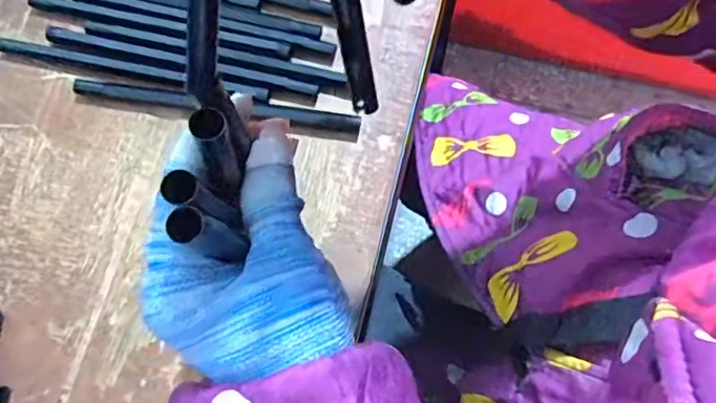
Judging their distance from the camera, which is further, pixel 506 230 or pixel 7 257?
pixel 506 230

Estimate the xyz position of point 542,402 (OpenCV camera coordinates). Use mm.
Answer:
(98, 107, 312)

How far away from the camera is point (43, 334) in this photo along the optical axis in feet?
1.132

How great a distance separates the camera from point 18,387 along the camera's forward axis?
33.7 cm

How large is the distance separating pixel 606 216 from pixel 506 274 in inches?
2.82

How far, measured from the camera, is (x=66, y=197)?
36.8 cm

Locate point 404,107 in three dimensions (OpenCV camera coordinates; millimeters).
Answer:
(31, -62, 383)

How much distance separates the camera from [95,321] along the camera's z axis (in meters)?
0.347

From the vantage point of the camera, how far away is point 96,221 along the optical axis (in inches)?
14.30

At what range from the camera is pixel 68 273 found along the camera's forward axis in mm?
355

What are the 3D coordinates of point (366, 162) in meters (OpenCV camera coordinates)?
(0.006, -0.025, 0.371)

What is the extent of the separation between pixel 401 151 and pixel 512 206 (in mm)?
119

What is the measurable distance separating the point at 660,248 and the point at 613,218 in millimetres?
32

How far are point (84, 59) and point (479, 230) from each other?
304 mm

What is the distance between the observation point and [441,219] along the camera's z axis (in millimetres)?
470

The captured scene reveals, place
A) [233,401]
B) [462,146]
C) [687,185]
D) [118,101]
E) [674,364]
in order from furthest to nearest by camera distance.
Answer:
[462,146]
[118,101]
[687,185]
[233,401]
[674,364]

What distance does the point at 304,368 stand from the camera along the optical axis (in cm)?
19.4

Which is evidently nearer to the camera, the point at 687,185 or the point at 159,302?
the point at 159,302

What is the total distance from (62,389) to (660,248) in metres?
0.341

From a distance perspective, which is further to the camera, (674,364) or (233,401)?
(233,401)

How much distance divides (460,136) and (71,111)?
313 millimetres

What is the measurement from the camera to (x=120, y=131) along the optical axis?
0.382 meters

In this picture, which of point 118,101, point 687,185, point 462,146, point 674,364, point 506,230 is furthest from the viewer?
point 462,146
